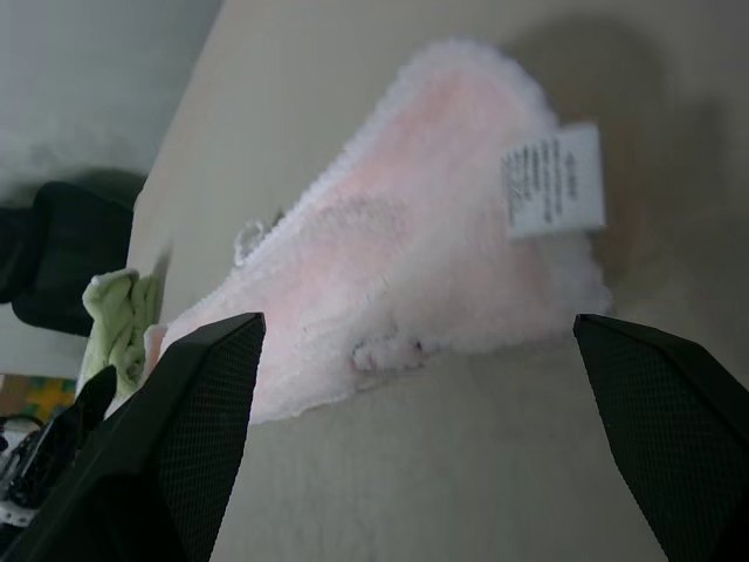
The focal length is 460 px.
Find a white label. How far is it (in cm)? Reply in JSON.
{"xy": [554, 178], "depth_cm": 10.2}
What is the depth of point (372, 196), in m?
0.172
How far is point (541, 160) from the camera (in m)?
0.104
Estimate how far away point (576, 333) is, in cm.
10.0
